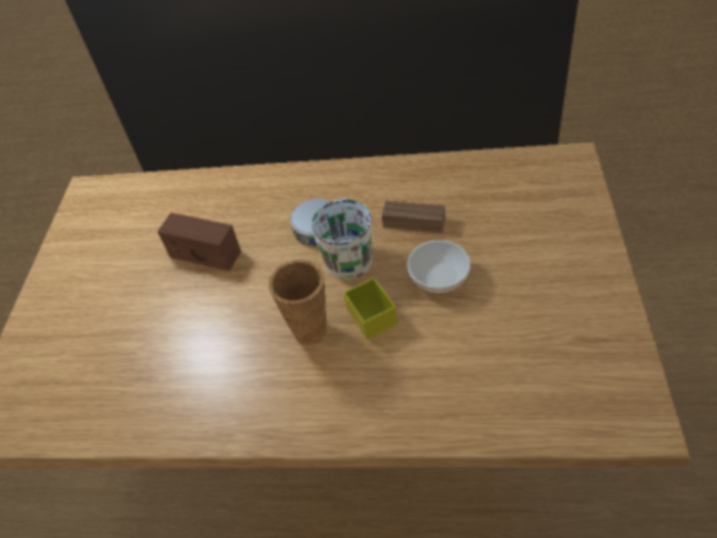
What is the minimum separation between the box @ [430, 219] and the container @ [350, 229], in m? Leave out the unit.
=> 0.05
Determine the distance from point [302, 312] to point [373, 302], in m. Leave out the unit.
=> 0.15
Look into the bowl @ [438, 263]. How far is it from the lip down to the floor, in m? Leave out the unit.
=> 0.03
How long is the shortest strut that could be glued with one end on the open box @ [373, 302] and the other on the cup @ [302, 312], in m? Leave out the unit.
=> 0.03
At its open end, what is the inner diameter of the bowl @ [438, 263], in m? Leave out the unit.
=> 0.09
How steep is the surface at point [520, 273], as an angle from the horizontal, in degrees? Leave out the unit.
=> 0
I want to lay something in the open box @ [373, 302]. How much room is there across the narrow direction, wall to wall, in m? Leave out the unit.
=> 0.05
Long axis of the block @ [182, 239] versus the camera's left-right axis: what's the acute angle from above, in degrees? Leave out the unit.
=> 20
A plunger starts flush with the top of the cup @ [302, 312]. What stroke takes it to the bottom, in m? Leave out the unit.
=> 0.12
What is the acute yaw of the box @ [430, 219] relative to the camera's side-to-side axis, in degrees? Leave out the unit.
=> 13
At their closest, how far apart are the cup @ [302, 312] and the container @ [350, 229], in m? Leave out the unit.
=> 0.06
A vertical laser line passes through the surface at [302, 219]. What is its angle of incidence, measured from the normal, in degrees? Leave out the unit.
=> 1
